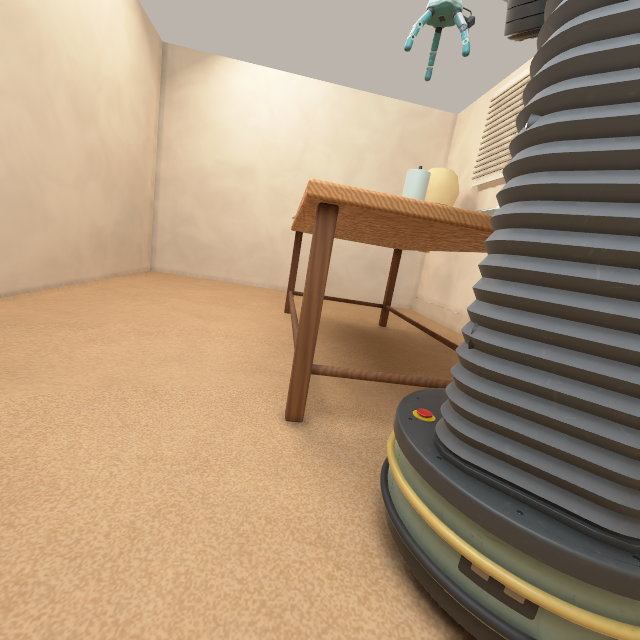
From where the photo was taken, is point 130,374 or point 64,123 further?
point 64,123

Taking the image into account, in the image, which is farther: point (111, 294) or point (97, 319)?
point (111, 294)

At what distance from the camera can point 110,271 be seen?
301.4 centimetres

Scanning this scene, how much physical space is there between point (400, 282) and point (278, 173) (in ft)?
6.759

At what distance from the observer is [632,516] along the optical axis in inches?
15.92

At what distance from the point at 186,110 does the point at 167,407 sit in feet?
12.493

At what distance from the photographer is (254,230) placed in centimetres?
395.2

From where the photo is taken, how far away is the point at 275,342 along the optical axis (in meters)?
1.883

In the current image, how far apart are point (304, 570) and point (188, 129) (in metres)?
4.273

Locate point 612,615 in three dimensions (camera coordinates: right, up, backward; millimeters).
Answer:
(363, -366, -399)

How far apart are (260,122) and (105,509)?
4060 millimetres

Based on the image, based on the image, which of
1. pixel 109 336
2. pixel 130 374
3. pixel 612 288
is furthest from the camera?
pixel 109 336

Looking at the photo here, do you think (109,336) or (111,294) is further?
(111,294)

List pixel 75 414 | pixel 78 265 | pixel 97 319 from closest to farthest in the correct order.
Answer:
pixel 75 414 → pixel 97 319 → pixel 78 265

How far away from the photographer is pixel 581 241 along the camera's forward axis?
40.7cm

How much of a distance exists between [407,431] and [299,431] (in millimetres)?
477

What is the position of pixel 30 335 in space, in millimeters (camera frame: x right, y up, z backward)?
(-1253, -67, -1392)

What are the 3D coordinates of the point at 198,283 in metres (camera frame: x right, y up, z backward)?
(-1.348, 0.405, -3.569)

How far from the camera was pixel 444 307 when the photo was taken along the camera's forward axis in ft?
11.823

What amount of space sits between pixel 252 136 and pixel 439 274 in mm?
2713

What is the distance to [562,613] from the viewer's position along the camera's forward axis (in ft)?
1.316

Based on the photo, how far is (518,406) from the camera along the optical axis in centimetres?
45.7

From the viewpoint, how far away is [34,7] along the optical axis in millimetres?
1811
